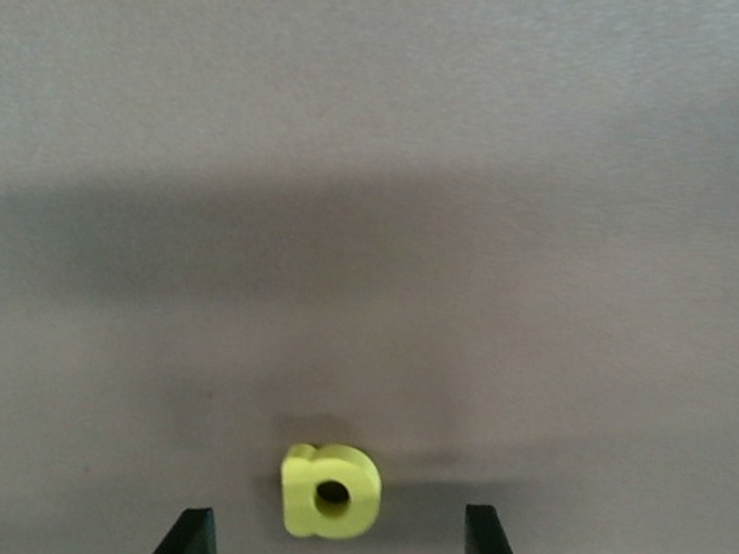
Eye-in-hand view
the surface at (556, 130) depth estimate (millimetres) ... 137
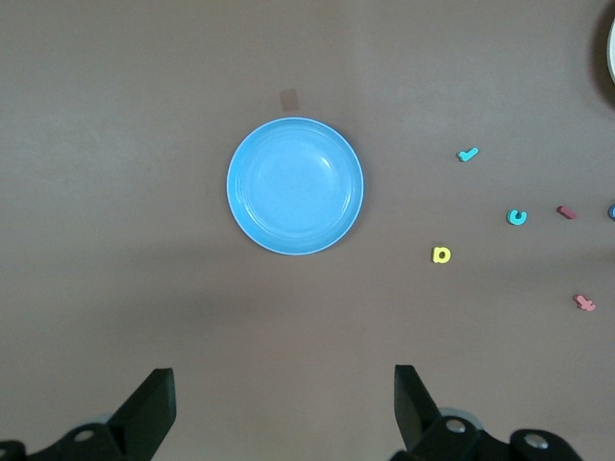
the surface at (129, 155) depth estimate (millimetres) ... 556
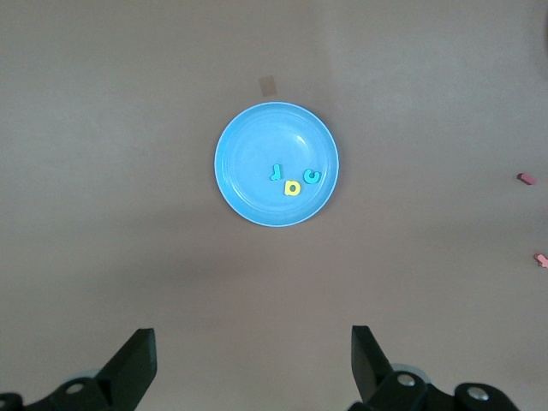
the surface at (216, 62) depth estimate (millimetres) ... 523
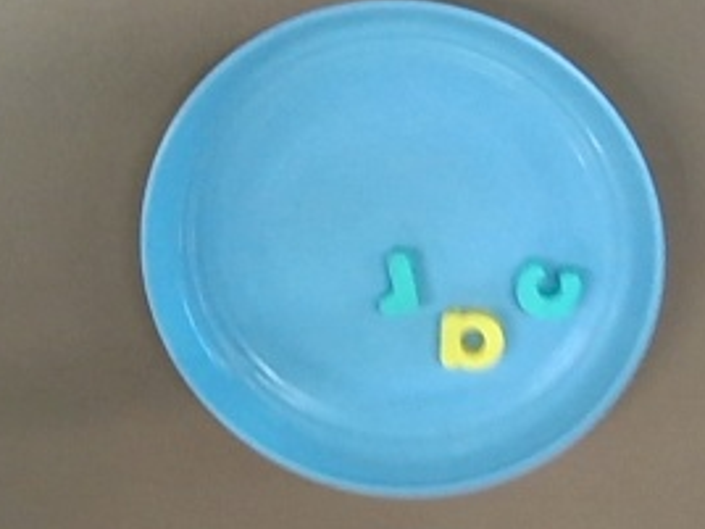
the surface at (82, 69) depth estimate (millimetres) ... 400
